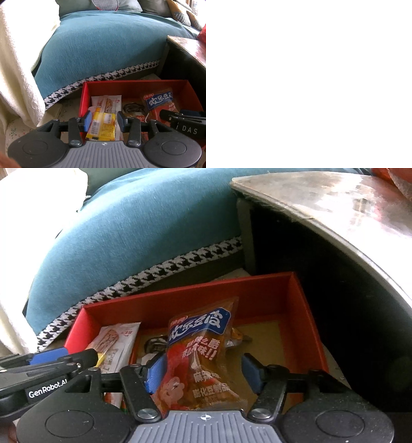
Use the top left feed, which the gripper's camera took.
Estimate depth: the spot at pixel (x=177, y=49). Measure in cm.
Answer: 20.8 cm.
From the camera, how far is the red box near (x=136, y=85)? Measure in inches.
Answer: 8.5 in.
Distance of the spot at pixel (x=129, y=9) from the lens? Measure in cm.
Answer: 61.6 cm.
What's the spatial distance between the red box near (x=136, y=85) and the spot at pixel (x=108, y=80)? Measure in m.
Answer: 0.066 m.
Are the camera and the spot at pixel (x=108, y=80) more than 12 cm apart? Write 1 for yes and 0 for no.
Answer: 1
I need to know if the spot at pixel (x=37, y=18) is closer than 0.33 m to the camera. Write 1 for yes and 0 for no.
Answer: 1
